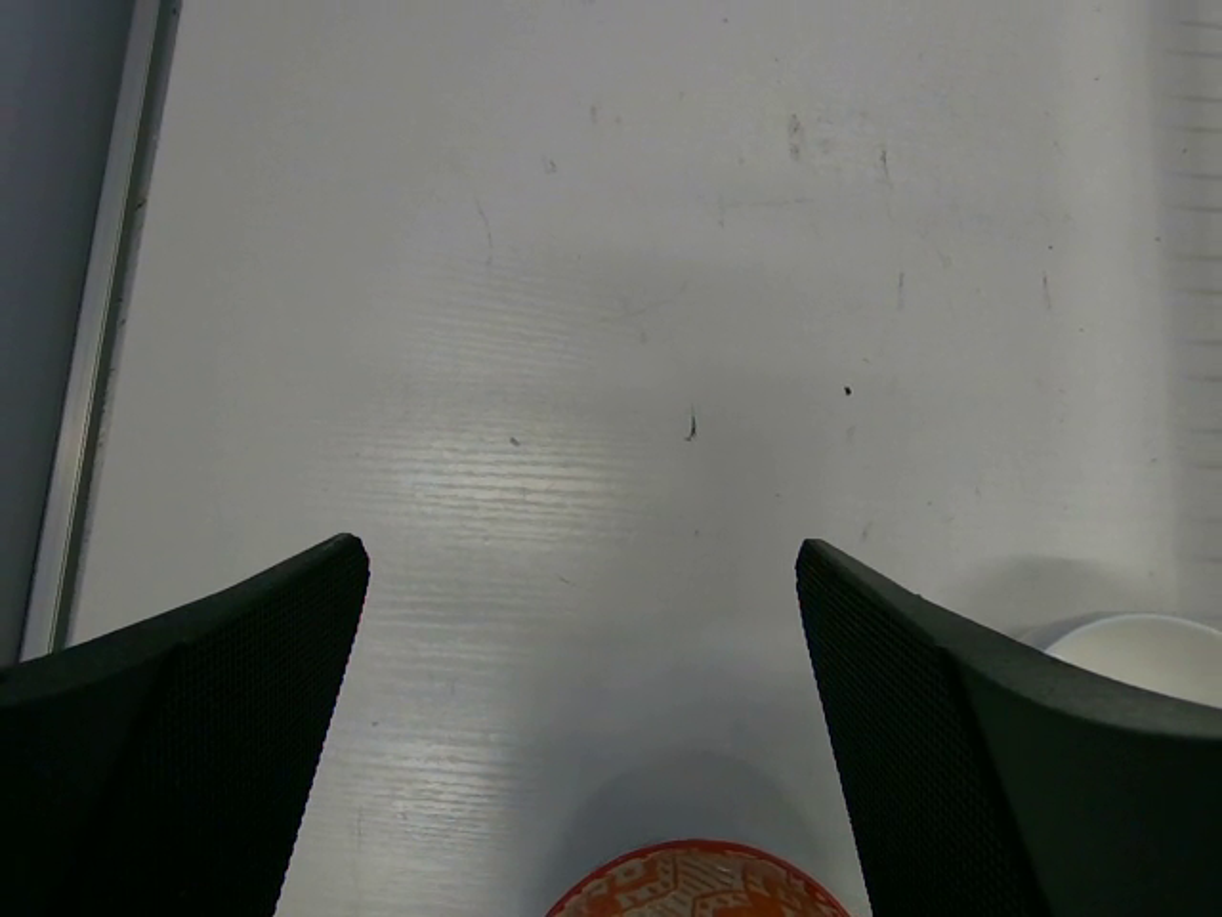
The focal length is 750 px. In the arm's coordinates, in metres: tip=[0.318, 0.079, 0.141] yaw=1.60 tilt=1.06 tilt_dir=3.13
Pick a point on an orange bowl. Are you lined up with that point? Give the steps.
Orange bowl: pixel (680, 877)
Spot straight below the gripper: (566, 574)
Gap right in the picture ≈ 0.035 m
Gap up in the picture ≈ -0.091 m
Picture right, in the arm's axes = (cos(yaw), sin(yaw)) = (cos(1.60), sin(1.60)) = (-0.029, 1.000)
Picture up, in the arm's axes = (-sin(yaw), cos(yaw)) = (-1.000, -0.029)
Move = gap right × picture right + gap up × picture up = 0.035 × (-0.029, 1.000) + (-0.091) × (-1.000, -0.029) = (0.090, 0.038) m
New position = tip + move = (0.318, 0.079) + (0.090, 0.038) = (0.408, 0.117) m
Length of the move = √(0.090² + 0.038²) = 0.098 m
Lined up (within 0.02 m)? 0.098 ≥ 0.02, so no
